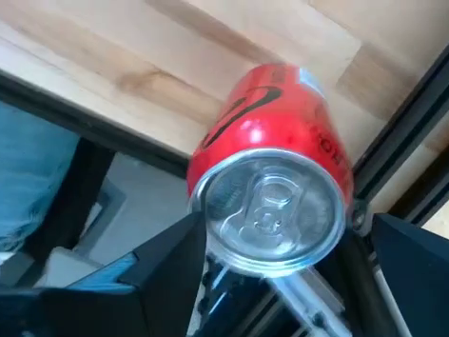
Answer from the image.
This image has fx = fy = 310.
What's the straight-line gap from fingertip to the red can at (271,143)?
About 0.031 m.

